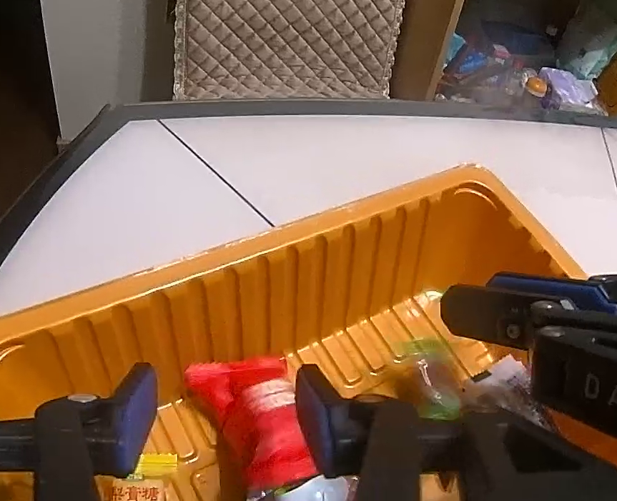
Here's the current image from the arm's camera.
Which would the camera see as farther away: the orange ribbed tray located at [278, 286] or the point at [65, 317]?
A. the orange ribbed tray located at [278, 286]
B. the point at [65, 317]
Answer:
A
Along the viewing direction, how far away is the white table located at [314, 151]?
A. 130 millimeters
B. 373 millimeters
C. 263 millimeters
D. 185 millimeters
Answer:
B
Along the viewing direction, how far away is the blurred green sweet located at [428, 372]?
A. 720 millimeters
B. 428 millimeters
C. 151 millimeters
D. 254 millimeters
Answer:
D
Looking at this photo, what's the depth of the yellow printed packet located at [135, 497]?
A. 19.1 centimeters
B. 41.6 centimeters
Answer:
A
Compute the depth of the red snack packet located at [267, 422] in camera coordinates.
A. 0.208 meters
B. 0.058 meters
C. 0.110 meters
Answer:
A
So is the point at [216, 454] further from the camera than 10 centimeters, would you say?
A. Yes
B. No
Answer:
A
